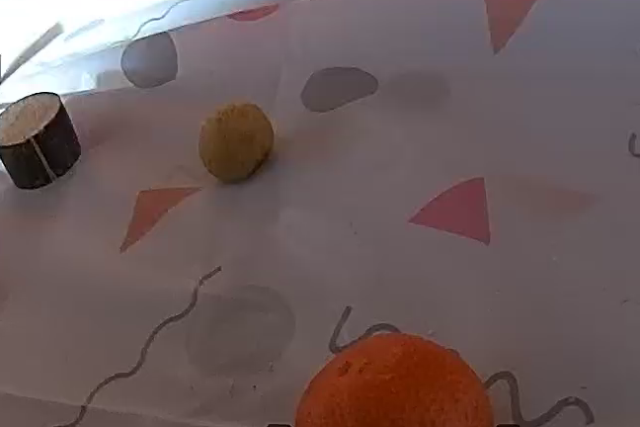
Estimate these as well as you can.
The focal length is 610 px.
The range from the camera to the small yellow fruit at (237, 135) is 0.194m.
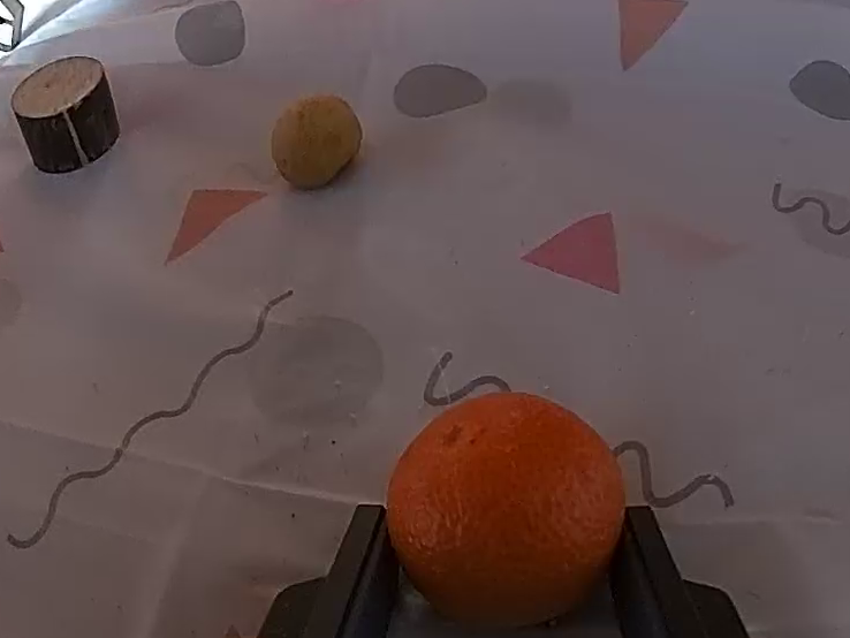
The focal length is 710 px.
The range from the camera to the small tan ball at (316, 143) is 0.187m.
